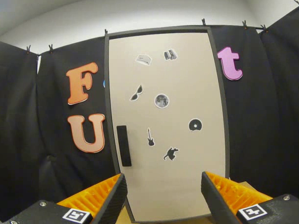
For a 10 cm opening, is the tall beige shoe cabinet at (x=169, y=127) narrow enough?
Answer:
no
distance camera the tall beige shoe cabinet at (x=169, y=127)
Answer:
47 cm
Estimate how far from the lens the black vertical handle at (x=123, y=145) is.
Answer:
45 cm
